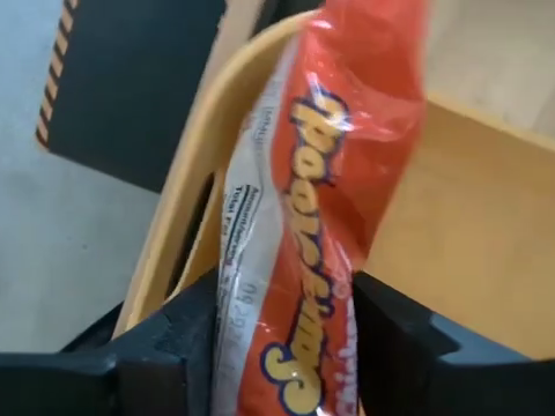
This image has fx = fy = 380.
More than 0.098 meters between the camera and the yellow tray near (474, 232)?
yes

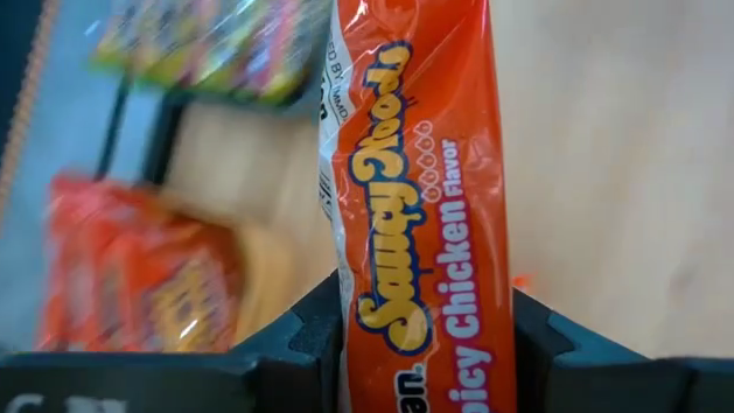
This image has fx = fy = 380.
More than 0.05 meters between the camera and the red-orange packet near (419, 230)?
yes

